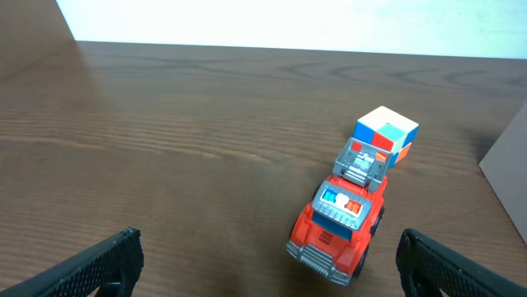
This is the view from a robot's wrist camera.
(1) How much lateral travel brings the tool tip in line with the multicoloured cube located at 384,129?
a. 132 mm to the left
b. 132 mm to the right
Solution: b.
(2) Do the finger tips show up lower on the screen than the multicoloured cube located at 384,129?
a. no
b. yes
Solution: b.
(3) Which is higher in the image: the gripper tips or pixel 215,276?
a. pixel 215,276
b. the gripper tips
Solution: b.
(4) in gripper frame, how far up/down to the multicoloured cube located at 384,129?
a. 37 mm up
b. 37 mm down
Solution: b.
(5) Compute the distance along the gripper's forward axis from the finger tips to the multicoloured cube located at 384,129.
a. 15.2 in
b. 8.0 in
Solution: b.
